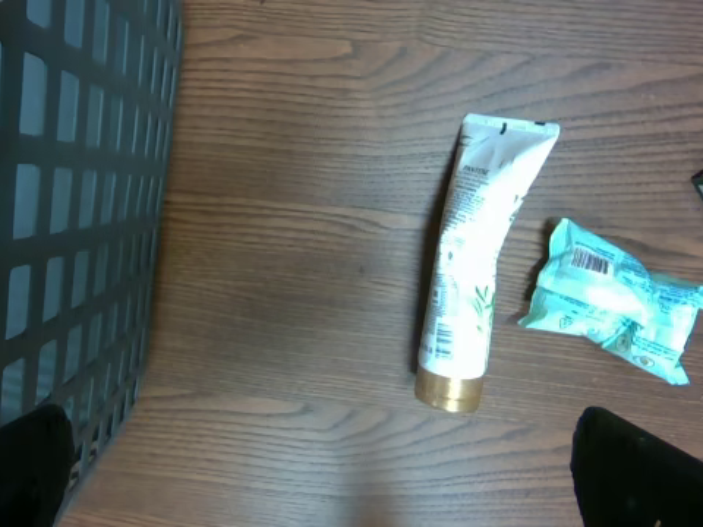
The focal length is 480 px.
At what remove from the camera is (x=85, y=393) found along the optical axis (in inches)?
9.69

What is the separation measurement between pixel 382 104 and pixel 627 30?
181 mm

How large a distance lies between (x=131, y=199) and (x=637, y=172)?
0.358 meters

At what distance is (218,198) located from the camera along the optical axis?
364 mm

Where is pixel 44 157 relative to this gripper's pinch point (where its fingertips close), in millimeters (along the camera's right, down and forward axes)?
(-107, -74, 74)

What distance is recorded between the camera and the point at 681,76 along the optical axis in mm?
359

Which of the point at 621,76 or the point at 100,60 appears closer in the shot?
the point at 100,60

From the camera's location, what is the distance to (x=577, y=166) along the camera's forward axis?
0.367 m

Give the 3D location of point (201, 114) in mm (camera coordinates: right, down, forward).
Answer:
(-115, -113, 355)

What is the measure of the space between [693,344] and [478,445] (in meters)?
0.184

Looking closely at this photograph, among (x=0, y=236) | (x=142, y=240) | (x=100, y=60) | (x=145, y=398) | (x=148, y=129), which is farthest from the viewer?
(x=145, y=398)

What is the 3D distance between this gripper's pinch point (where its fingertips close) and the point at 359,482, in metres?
0.340

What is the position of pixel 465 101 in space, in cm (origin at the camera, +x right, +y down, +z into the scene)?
(8.3, -11.9, 35.8)

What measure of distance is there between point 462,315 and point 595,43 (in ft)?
0.722

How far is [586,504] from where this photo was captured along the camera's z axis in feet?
0.291

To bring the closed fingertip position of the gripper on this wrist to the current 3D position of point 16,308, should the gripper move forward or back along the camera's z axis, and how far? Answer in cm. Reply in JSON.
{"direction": "forward", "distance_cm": 7.1}

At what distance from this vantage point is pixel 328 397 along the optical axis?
38.9 cm

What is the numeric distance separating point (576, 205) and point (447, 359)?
15.5 centimetres

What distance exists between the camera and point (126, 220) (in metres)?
0.276

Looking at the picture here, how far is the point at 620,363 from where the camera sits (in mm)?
389

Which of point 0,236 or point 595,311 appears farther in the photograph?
point 595,311

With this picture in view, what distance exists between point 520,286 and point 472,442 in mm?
134

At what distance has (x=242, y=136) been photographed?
358 millimetres

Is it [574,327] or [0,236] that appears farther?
[574,327]

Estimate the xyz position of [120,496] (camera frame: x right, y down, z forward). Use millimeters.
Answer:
(-202, 205, 398)

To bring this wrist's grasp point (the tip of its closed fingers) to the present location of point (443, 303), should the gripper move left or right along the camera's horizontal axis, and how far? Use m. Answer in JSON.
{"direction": "right", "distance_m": 0.070}

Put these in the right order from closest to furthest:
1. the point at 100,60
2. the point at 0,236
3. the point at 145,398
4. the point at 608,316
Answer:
the point at 0,236, the point at 100,60, the point at 608,316, the point at 145,398
